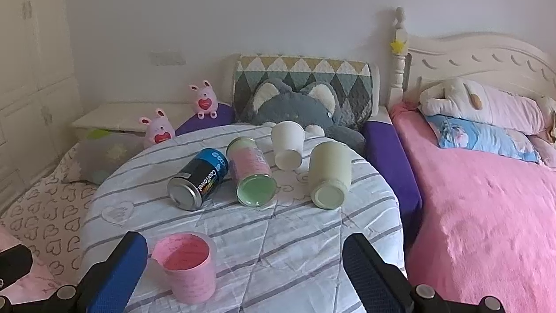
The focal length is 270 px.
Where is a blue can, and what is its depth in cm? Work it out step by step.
Pixel: (190, 188)
Edge pixels: (186, 165), (212, 192)
Span in pixels = sqrt((212 - 186)^2 + (192 - 165)^2) = 37 px
Physical span ≈ 6.1 cm
Depth = focal length * physical span / span in pixels = 270 * 6.1 / 37 = 44.5 cm
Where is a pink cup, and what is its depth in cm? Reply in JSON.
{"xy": [185, 258], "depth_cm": 30.2}
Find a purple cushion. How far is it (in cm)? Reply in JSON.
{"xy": [224, 116], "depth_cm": 122.5}
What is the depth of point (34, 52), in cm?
143.8
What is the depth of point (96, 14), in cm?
156.5
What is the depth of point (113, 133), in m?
1.41
